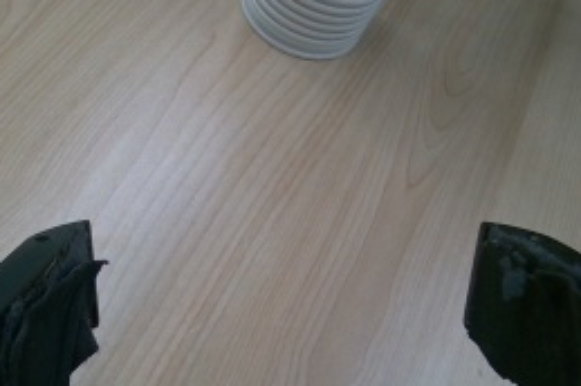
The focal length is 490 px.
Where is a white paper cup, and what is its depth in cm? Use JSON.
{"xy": [310, 12], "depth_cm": 24.1}
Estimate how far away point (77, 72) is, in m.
0.229
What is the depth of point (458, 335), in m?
0.221
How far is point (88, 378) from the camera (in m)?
0.179
